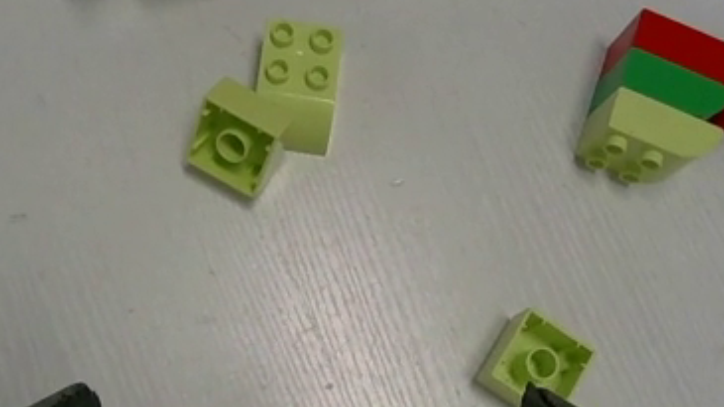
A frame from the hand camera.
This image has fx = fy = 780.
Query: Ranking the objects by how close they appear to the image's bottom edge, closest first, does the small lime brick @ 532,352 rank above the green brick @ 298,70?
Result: yes
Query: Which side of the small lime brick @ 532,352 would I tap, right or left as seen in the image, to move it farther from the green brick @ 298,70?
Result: left
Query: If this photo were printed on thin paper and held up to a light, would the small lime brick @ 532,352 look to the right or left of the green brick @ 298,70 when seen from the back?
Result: left
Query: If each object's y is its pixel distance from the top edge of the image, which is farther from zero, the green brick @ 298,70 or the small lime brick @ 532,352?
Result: the small lime brick
